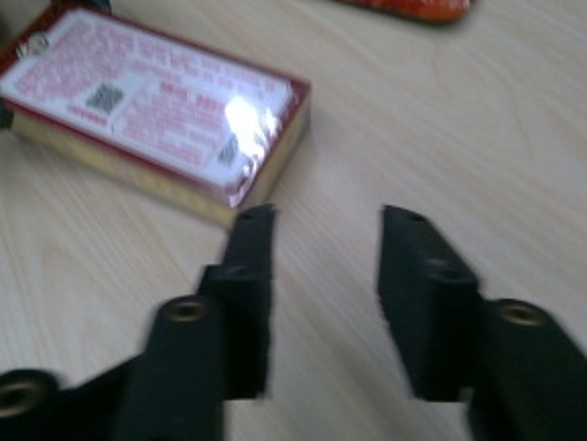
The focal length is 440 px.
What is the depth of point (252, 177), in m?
0.148
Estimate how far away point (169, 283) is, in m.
0.156
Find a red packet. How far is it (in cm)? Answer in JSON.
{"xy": [181, 118], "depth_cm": 16.1}
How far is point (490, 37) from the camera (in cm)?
19.8
